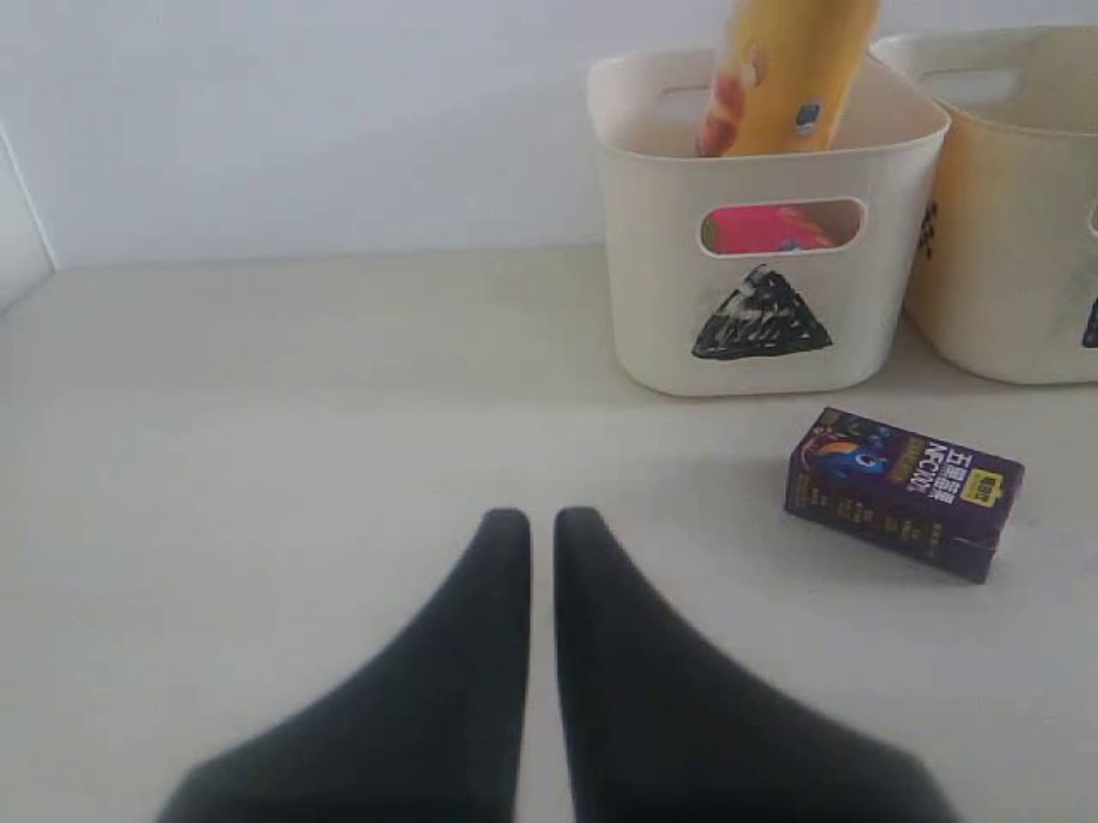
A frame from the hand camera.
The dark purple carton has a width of 2.2 inches.
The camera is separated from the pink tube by 18.0 inches.
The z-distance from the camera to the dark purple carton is 14.2 inches.
